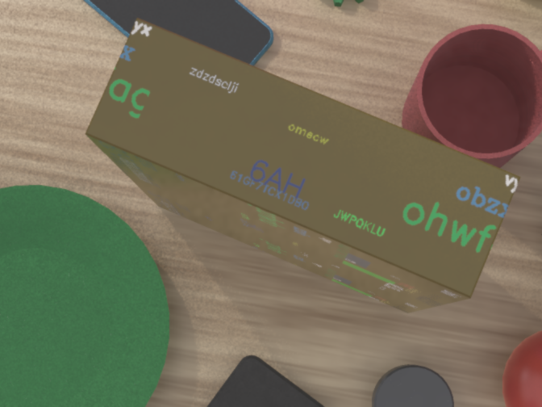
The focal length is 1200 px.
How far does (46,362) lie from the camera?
806mm

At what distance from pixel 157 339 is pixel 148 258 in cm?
5.4

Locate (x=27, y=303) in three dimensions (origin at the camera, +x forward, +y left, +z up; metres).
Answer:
(0.811, 0.165, -0.067)

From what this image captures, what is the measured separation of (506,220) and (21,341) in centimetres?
33.8

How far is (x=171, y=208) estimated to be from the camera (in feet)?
2.574

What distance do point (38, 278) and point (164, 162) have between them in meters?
0.312

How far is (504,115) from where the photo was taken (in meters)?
0.819

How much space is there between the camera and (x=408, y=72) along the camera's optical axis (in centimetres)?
82.7

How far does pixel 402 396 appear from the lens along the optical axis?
77.6cm

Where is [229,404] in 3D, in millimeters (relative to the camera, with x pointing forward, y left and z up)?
(792, 27, -133)

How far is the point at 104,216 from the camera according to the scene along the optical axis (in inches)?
31.41

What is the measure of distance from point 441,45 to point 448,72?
0.098 m

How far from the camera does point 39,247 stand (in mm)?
815

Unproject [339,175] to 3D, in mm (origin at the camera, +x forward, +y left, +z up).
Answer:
(526, -30, 12)

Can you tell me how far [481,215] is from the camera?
52.3 centimetres

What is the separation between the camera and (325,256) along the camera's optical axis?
0.631 m

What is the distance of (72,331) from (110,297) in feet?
0.114

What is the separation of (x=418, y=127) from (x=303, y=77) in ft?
0.367
